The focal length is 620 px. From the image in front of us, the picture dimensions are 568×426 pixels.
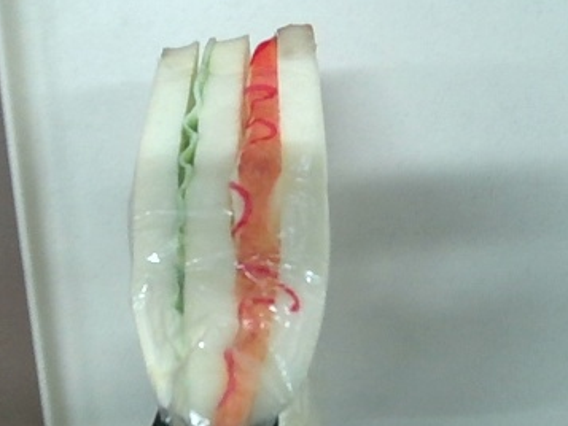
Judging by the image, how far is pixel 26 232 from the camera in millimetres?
252

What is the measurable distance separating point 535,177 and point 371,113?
0.07m

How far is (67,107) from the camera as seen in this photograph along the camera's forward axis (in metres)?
0.25

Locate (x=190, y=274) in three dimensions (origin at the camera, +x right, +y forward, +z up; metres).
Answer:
(-0.022, 0.147, -0.015)

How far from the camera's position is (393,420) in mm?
277

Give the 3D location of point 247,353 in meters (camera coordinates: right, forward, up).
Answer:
(-0.008, 0.139, -0.032)

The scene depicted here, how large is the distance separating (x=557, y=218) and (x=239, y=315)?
17.1cm

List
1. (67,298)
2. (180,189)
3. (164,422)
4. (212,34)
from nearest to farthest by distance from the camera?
(164,422)
(180,189)
(212,34)
(67,298)

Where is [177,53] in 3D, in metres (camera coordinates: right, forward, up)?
(-0.032, 0.185, 0.048)

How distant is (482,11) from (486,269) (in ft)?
0.34

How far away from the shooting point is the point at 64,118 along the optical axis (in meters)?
0.25

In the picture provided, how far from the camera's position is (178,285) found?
0.15 m

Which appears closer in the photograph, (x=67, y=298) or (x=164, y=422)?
(x=164, y=422)

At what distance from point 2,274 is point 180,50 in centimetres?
14.3

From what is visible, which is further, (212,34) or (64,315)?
(64,315)

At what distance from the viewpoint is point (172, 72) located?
0.587ft

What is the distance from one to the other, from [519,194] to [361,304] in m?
0.08

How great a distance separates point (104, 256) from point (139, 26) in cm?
9.6

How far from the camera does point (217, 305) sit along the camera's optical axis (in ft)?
0.47

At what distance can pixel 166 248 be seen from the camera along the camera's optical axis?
151 millimetres

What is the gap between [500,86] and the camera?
0.25 meters

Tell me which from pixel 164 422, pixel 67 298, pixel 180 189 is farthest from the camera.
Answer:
pixel 67 298

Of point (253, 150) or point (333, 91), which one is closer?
point (253, 150)
